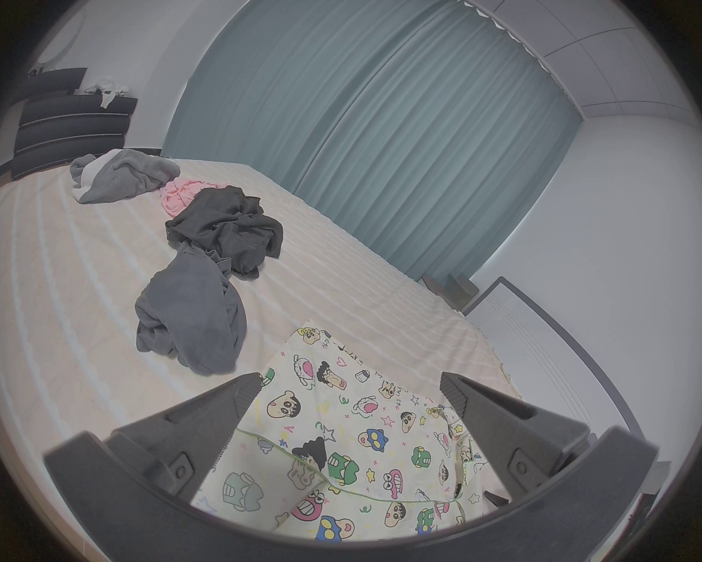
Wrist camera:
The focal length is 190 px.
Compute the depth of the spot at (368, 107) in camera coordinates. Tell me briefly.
Around 107.9 cm.
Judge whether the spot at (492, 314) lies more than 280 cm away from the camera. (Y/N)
N
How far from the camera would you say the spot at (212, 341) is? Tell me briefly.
Around 19.9 cm.
